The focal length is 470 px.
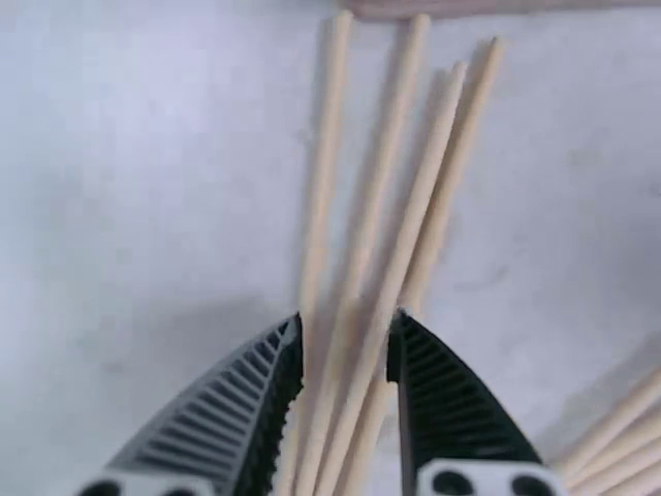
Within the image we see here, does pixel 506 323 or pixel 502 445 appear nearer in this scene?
pixel 502 445

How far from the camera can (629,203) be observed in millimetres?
131

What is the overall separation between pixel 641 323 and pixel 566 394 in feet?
0.095

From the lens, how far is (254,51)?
0.143 m

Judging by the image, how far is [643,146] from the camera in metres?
0.130

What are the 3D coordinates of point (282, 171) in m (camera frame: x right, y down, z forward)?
(-0.015, -0.024, 0.144)

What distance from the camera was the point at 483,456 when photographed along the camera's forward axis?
0.267 ft

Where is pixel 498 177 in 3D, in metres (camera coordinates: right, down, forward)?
(0.048, -0.021, 0.136)

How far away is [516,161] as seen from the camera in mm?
135

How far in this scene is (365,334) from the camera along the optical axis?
0.144m

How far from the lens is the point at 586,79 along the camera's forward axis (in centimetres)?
13.1

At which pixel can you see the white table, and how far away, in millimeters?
[134,186], 151 millimeters

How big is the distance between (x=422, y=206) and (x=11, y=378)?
0.492 feet

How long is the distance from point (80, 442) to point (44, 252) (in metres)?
0.065

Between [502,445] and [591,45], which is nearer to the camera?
[502,445]

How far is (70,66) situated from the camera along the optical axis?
151mm

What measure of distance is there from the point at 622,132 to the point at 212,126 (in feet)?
0.392
